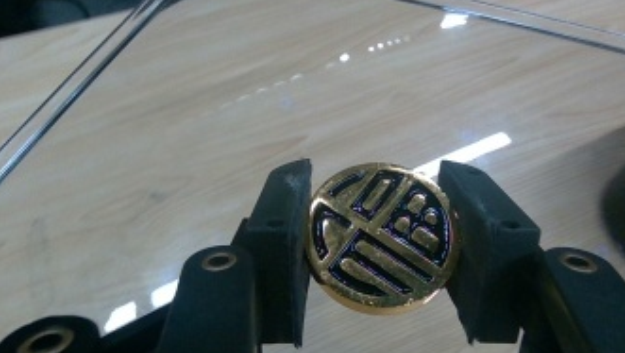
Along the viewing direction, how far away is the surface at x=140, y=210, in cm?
23.2 cm
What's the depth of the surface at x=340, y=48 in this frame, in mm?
316 mm
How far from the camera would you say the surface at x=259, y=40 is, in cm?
32.5 cm
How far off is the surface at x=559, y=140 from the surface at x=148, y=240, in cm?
25.2 cm
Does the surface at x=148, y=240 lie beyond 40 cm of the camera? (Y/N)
N
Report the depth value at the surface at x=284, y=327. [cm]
7.7 cm
